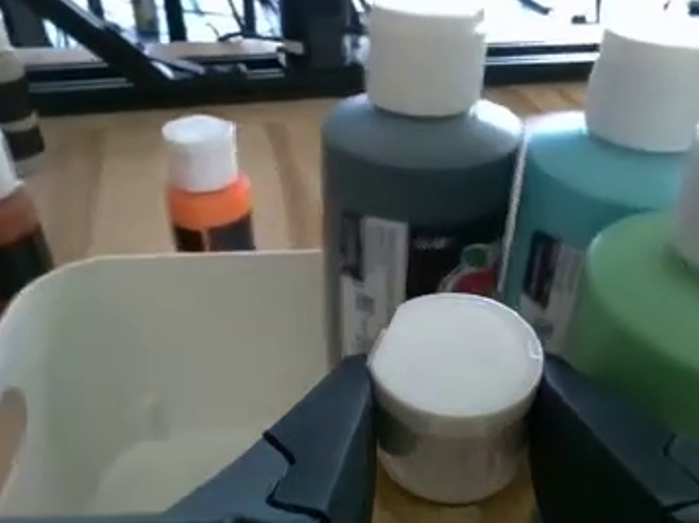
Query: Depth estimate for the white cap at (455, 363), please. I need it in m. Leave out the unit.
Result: 0.093
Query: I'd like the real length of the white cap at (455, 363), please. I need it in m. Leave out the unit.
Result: 0.032
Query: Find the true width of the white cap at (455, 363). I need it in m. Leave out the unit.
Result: 0.022
